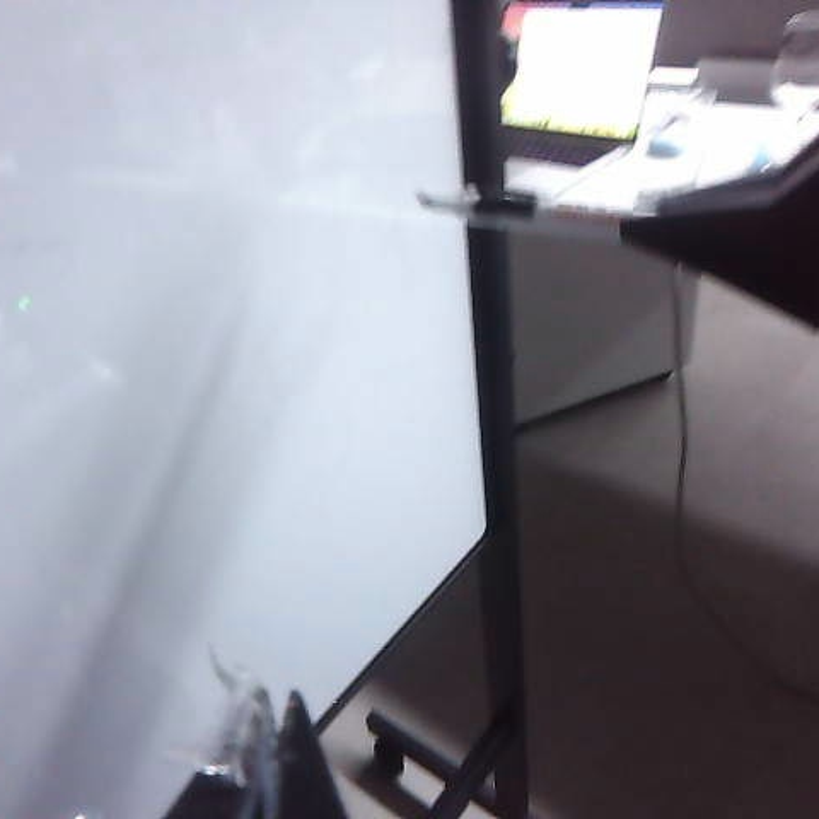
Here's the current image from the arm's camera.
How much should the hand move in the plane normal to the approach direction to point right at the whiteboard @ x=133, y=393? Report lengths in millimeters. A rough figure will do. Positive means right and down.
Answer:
(-100, 99)
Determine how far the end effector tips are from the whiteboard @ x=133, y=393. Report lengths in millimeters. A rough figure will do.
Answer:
310
